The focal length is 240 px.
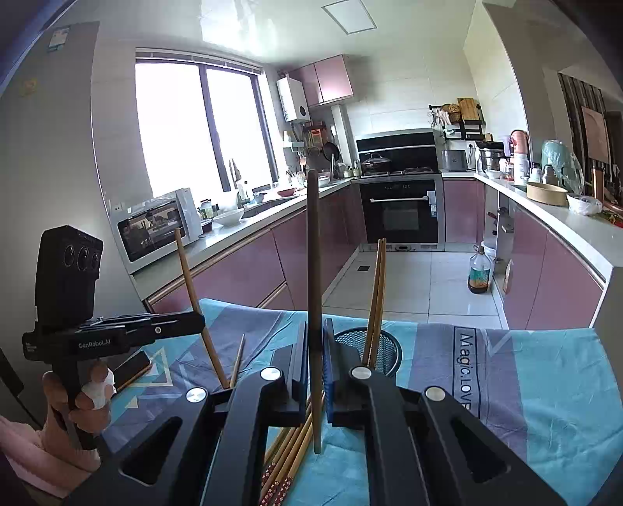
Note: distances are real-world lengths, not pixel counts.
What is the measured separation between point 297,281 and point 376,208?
4.323ft

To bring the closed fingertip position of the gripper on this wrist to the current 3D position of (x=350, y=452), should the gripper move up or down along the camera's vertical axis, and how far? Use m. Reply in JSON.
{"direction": "down", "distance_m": 0.170}

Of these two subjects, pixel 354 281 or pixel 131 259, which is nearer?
pixel 131 259

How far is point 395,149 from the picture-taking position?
223.3cm

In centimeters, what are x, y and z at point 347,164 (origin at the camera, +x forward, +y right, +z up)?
(262.8, 41.2, 124.2)

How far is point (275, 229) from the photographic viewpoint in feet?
4.026

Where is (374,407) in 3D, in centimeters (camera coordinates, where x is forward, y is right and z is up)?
(6.2, 1.8, -4.1)

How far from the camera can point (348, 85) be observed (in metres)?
2.007

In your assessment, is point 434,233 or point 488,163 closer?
point 488,163

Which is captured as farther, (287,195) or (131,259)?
(287,195)

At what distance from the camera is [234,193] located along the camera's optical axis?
1554 mm

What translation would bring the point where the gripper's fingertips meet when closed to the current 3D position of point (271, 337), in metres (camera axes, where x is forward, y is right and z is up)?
(0.301, -0.080, -0.091)

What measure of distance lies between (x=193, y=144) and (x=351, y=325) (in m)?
1.781

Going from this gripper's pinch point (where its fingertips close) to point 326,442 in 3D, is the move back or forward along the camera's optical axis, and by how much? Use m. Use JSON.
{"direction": "forward", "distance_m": 0.099}

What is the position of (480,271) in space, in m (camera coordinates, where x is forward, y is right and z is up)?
(1.402, 1.189, -0.014)

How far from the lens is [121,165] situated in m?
0.955

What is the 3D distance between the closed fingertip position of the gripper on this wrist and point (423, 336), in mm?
284

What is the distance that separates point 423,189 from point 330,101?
141.3 centimetres

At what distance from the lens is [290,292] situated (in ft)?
4.501

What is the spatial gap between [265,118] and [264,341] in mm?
2452

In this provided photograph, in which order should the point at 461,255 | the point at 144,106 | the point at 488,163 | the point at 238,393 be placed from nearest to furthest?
the point at 238,393, the point at 144,106, the point at 488,163, the point at 461,255

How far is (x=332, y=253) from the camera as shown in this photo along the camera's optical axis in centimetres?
193.9

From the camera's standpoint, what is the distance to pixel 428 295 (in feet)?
5.309

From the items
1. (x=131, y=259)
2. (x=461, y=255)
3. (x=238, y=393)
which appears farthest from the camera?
(x=461, y=255)

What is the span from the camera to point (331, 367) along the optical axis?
0.082 metres

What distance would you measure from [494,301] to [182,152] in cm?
247.9

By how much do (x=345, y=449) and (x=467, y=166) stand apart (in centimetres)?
243.9
